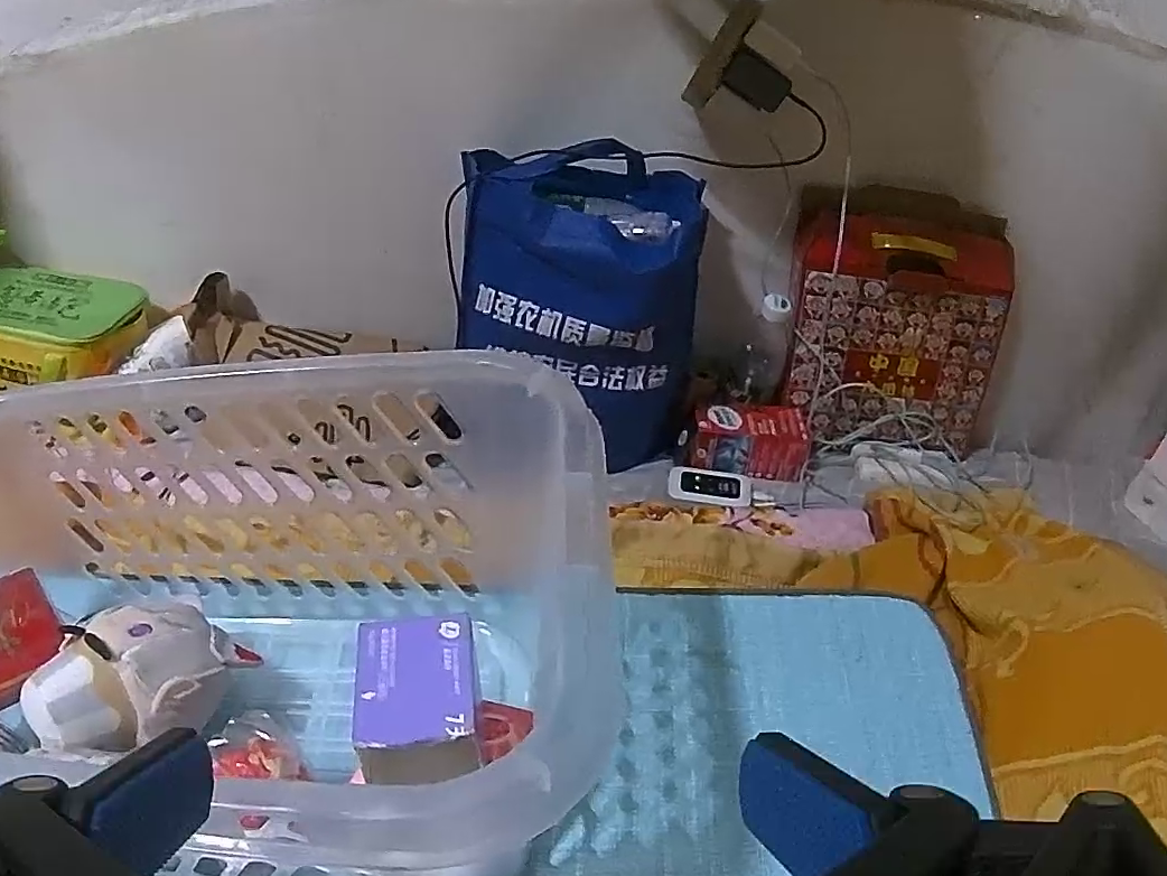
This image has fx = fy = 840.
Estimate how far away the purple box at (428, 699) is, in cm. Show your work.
True size ~ 3.9 cm
Opposite edges: (354, 702), (478, 698)
Apparent size = sqrt((478 - 354)**2 + (702 - 698)**2) = 124 px
Distance = focal length * true size / apparent size = 840 * 3.9 / 124 = 26.4 cm
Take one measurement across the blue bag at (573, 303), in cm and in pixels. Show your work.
True size ~ 25.0 cm
Opposite edges: (459, 300), (694, 308)
Apparent size = sqrt((694 - 459)**2 + (308 - 300)**2) = 235 px
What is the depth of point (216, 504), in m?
0.351
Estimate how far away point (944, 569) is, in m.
0.708
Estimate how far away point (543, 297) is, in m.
0.816
